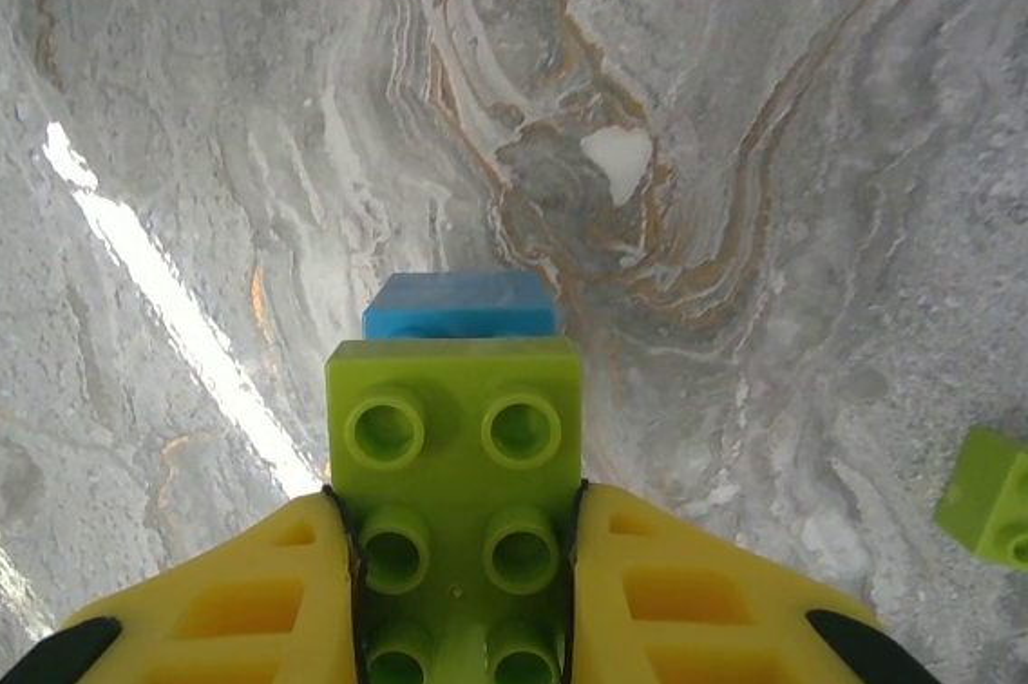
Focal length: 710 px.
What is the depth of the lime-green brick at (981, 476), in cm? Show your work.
True size ~ 3.5 cm
Endpoints: (981, 427), (981, 558)
Size in the image = 558 - 427 = 131 px
Distance = focal length * true size / size in the image = 710 * 3.5 / 131 = 19.0 cm
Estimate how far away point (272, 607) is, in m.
0.072
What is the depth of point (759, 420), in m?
0.207
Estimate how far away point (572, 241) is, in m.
0.203
